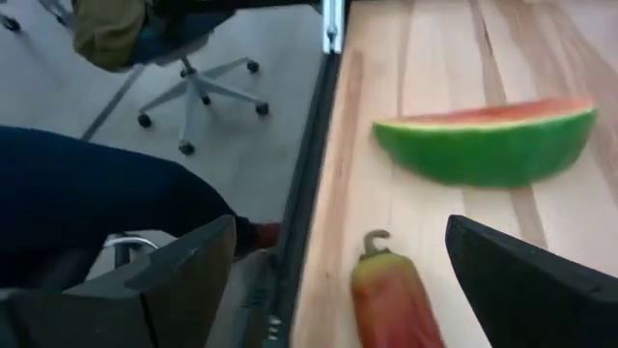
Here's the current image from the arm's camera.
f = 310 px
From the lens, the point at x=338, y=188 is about 9 in away.
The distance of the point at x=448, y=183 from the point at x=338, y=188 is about 3 in.
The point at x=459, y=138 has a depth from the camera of 8 in.
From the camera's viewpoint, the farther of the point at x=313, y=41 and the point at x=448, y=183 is the point at x=313, y=41.
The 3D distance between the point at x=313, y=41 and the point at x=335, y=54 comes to 64 in.
